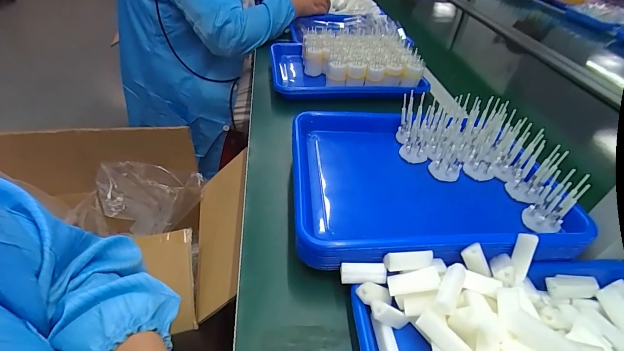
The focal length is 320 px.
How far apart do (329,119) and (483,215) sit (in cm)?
25.3

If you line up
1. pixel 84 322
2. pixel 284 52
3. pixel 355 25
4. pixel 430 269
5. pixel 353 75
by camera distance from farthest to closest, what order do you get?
pixel 355 25 > pixel 284 52 > pixel 353 75 > pixel 430 269 > pixel 84 322

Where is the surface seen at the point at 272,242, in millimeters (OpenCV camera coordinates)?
(-49, 83, 395)

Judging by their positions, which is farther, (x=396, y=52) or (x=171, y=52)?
(x=171, y=52)

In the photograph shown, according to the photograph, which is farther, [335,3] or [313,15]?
[335,3]

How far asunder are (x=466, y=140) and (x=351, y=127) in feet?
0.554

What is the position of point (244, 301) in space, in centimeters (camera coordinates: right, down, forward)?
(-7.0, 13.0, 32.6)

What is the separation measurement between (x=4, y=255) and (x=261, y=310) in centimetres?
20.8

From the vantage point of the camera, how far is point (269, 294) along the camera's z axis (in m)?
0.341

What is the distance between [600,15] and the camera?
1.234 metres

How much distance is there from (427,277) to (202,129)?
3.095 feet

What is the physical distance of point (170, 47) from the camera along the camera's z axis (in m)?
0.933

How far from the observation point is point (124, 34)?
0.960m

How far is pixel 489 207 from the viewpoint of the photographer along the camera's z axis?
41.7cm

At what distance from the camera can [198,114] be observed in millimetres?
1037

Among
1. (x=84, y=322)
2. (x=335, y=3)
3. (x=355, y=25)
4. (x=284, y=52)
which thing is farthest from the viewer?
(x=335, y=3)

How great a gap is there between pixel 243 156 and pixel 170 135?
151 millimetres

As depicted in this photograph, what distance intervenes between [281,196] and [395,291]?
0.701ft

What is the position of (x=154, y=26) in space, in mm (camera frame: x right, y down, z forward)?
(-449, -424, 903)

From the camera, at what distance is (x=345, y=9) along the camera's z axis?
1.096 m

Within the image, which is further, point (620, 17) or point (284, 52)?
point (620, 17)

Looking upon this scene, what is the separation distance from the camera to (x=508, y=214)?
0.406 meters

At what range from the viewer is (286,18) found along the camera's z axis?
0.911 metres
